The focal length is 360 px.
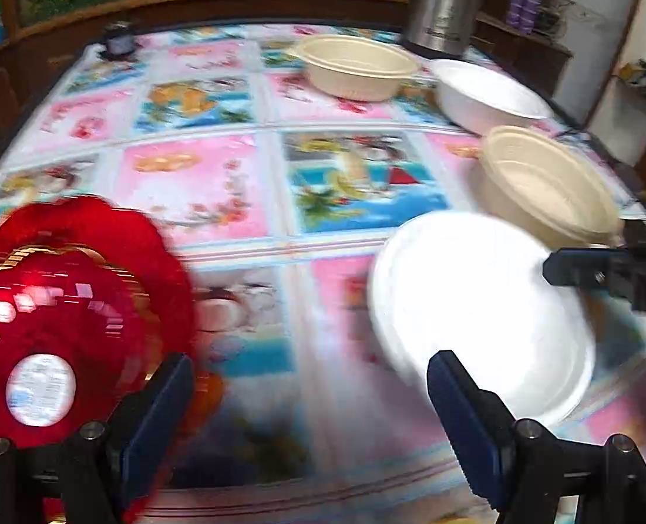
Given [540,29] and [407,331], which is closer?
[407,331]

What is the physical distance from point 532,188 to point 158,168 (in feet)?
1.144

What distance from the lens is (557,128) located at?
435mm

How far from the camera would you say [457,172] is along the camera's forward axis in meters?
0.310

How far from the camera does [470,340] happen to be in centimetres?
18.7

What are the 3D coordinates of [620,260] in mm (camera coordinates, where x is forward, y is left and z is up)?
(138, -152, 0)

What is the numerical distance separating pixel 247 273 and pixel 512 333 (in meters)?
0.162

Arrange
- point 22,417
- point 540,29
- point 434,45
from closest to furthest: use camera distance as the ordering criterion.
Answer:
point 22,417 < point 434,45 < point 540,29

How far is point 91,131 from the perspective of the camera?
11.83 inches

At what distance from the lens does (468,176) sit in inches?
12.17

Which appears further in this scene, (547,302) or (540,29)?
(540,29)

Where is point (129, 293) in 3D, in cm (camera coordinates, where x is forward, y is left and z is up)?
(16.4, 9.7, -1.6)

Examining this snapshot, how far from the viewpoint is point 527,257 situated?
20.0 cm

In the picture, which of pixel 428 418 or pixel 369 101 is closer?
pixel 428 418

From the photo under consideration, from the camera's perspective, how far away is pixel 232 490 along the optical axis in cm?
13.6

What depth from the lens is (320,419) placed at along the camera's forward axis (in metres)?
0.164

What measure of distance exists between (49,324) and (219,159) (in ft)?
0.606

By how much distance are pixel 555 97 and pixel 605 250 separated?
5.878 feet

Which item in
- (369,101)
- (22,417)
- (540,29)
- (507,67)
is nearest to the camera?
(22,417)

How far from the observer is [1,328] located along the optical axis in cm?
14.8

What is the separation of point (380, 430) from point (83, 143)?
0.353 m

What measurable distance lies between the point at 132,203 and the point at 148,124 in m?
0.120

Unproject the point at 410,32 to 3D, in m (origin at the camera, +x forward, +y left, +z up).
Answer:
(0.521, -0.155, 0.394)
